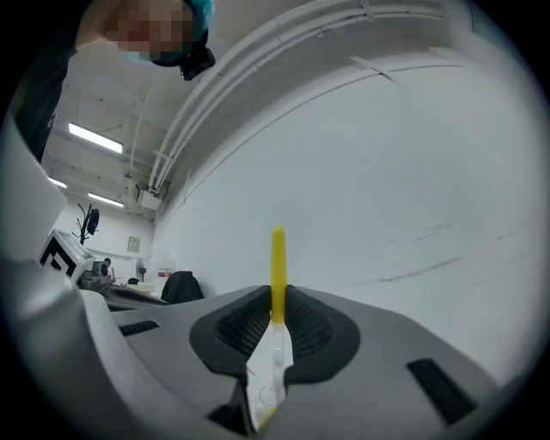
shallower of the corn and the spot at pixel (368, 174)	not found
